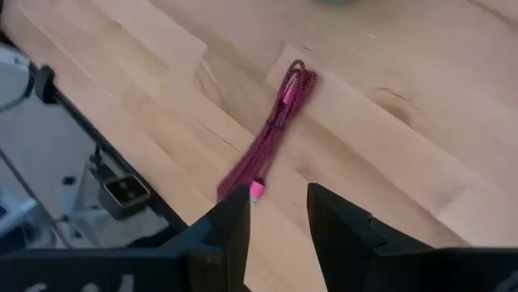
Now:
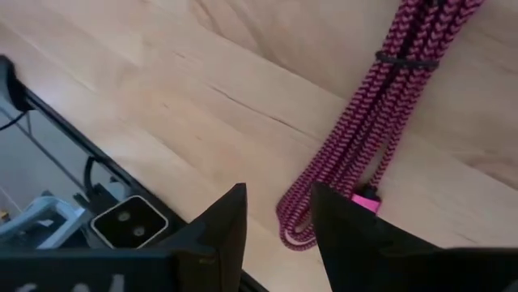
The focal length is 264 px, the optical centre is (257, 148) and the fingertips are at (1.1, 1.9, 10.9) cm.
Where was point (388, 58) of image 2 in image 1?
[268, 123]
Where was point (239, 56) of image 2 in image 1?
[212, 107]
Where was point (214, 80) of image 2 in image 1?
[197, 116]
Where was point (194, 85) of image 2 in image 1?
[186, 116]
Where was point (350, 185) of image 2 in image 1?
[252, 177]
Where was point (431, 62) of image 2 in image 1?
[283, 127]
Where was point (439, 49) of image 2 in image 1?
[285, 123]
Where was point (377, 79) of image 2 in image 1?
[264, 131]
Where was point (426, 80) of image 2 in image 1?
[281, 134]
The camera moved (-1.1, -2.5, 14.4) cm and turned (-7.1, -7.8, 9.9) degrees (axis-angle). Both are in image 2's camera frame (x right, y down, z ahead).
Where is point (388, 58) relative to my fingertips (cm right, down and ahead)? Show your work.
Same point in image 1: (268, 123)
Lens distortion: small
Corrected for the turn = (268, 123) rotated by (7.1, 7.8, -9.9) degrees = (297, 84)
Shift in x = 297 - 388 = -91 px
Pixels from centre = 297 - 257 = 40 px
Depth = (focal length * move right - pixels from centre * move ahead) / shift = (264 * (-1.1) - 40 * 14.4) / (-91) = (-290.4 - 576) / (-91) = -866.4 / (-91) = 9.5 cm
Right of the camera = (x - centre x) * depth / focal length = (388 - 257) * 9.5 / 264 = 4.7 cm
Down from the camera = (y - centre y) * depth / focal length = (58 - 148) * 9.5 / 264 = -3.2 cm
From the fingertips = (right, down, depth) - fingertips = (4.7, -3.2, 9.5) - (1.1, 1.9, 10.9) = (3.6, -5.1, -1.4) cm
Is that point where the fingertips would close? no
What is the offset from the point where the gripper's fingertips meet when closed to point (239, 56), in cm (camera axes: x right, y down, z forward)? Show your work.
Same point in image 1: (212, 107)
Lens distortion: small
Corrected for the turn = (212, 107) rotated by (7.1, 7.8, -9.9) degrees = (238, 79)
Shift in y = 79 - 56 = 23 px
Pixels from centre = 79 - 148 = -69 px
Depth = (focal length * move down - pixels from centre * move ahead) / shift = (264 * (-2.5) - (-69) * 14.4) / 23 = (-660 - (-993.6)) / 23 = 333.6 / 23 = 14.5 cm
Right of the camera = (x - centre x) * depth / focal length = (239 - 257) * 14.5 / 264 = -1.0 cm
Down from the camera = (y - centre y) * depth / focal length = (56 - 148) * 14.5 / 264 = -5.1 cm
From the fingertips = (right, down, depth) - fingertips = (-1.0, -5.1, 14.5) - (1.1, 1.9, 10.9) = (-2.1, -7.0, 3.6) cm
Is that point where the fingertips would close? no
